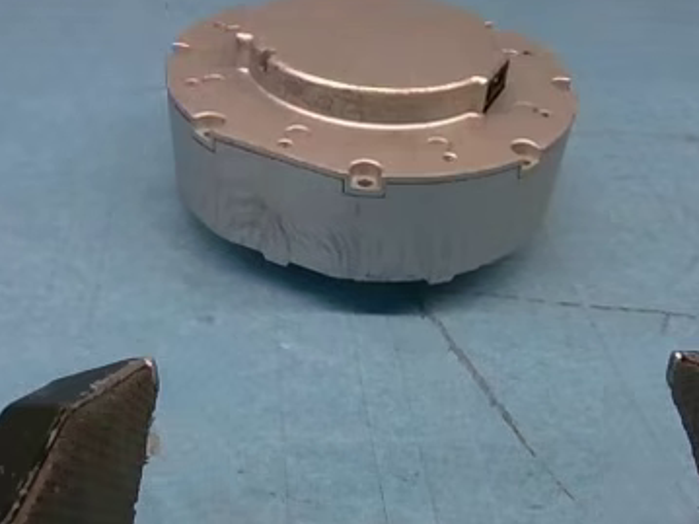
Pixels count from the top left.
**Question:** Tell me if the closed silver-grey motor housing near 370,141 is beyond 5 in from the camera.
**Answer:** yes

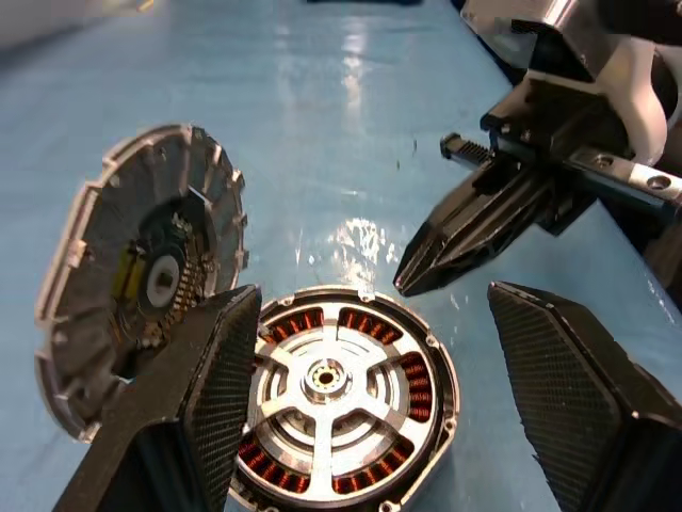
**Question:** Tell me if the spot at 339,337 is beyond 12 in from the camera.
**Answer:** no

